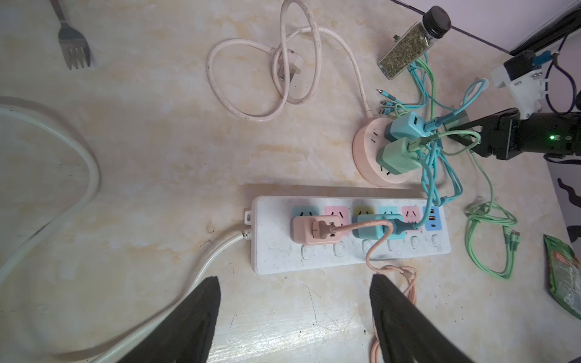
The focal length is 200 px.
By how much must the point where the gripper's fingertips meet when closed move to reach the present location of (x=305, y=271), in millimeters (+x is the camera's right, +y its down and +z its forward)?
(16, 67, 164)

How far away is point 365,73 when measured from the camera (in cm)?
37.5

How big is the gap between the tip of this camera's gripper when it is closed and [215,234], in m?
0.165

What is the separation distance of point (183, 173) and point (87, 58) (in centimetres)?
15.7

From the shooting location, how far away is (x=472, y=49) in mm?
532

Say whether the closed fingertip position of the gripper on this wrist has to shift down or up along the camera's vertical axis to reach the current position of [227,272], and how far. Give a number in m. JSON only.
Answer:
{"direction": "down", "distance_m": 0.054}

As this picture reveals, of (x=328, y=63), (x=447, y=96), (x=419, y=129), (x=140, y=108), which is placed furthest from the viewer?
(x=447, y=96)

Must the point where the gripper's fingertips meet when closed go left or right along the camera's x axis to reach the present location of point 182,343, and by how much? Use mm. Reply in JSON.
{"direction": "left", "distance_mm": 36}

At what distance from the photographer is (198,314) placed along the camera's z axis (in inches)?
2.96

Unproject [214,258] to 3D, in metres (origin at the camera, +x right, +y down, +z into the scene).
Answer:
(-0.084, 0.085, 0.214)

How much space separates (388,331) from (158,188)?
9.38 inches

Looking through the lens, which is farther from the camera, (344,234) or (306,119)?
(306,119)

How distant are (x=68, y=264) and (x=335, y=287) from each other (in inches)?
11.03

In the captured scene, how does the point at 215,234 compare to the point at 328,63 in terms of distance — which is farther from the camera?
the point at 328,63

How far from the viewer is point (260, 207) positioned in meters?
0.225

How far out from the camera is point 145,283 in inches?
7.93

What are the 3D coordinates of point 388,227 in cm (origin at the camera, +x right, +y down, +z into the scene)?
(10.0, 5.4, 21.4)

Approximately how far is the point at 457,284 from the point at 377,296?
36.6 cm

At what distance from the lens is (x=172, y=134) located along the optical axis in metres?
0.239

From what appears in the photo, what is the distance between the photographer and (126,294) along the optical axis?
19.5cm

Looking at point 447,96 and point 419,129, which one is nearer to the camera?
point 419,129

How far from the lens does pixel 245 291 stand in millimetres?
230

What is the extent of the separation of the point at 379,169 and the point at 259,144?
0.580 feet

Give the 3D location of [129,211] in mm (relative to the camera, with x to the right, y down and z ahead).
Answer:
(-170, 38, 209)

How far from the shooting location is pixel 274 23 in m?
0.326

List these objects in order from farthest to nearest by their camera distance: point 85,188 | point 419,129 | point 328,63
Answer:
point 328,63 → point 419,129 → point 85,188

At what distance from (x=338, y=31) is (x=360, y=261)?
0.367 meters
